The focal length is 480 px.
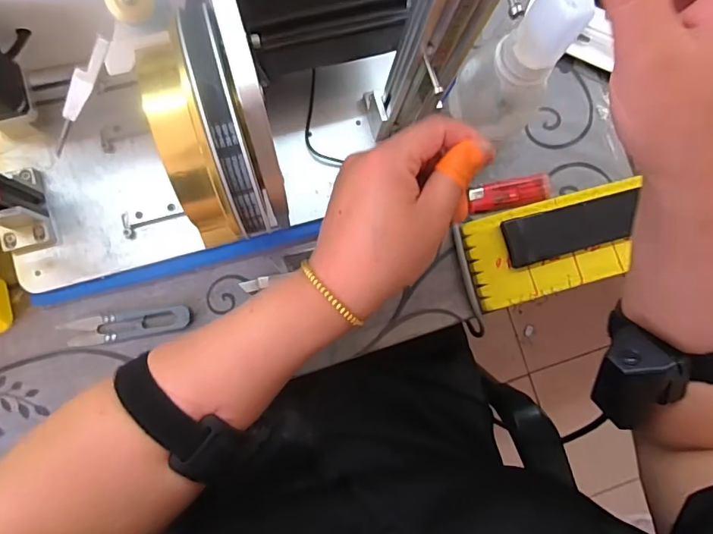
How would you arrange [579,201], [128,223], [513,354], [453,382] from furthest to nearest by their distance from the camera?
[513,354], [453,382], [579,201], [128,223]

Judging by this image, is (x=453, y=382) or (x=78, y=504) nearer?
(x=78, y=504)

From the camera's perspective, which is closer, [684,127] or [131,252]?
[684,127]

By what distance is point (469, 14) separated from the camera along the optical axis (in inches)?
9.97

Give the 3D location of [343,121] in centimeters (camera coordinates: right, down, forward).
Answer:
(-1.1, -12.4, 40.9)

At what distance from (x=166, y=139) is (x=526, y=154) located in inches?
13.09

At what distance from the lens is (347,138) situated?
40.8 centimetres

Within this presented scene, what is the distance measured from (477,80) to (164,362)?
28.3cm

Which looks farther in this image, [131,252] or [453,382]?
[453,382]

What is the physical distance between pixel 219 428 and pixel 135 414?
45 mm

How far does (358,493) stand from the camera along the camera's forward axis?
0.244 m

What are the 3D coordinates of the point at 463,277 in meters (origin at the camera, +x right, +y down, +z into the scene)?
(0.094, 0.010, 0.422)

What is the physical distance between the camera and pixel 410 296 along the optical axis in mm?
419

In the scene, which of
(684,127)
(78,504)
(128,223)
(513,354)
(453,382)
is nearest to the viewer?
(684,127)

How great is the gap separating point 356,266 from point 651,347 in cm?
17.6

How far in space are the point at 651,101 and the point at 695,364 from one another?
0.170m

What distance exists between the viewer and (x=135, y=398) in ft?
0.859

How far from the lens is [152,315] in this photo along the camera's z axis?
396mm

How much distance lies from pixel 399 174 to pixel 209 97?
0.103 m

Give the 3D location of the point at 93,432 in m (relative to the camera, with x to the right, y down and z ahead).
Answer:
(-0.135, 0.085, 0.247)

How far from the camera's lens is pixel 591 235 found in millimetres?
423

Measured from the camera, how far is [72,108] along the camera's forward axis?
244 millimetres

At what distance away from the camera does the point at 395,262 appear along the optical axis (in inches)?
10.35
